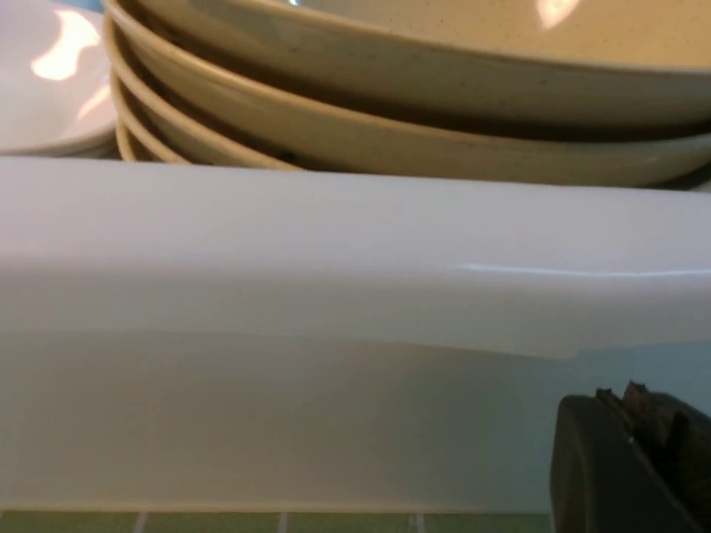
Q1. I'd like the distance from the camera to the surface at <190, 406>. (in cm)
A1. About 17.5 cm.

Q2. If you stretched a string from the surface at <596, 417> straight to the surface at <190, 406>, how long would it be, in cm?
A2. About 10.9 cm.

Q3. depth of the surface at <381, 112>
(in cm)
A3. About 16.4 cm.

Q4. How far does the surface at <596, 417> lie from the point of view of this shot, in cm?
A4. About 10.3 cm.

Q5. Estimate the camera's range to the surface at <602, 70>. (in cm)
A5. About 15.4 cm.

